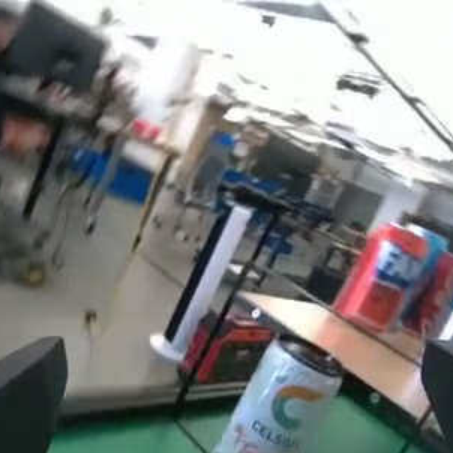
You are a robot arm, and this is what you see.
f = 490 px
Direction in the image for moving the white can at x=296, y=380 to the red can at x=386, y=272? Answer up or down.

up

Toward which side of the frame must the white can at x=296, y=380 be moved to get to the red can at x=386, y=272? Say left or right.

right

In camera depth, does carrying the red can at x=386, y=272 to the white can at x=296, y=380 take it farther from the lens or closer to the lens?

closer

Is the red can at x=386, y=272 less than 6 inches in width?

yes

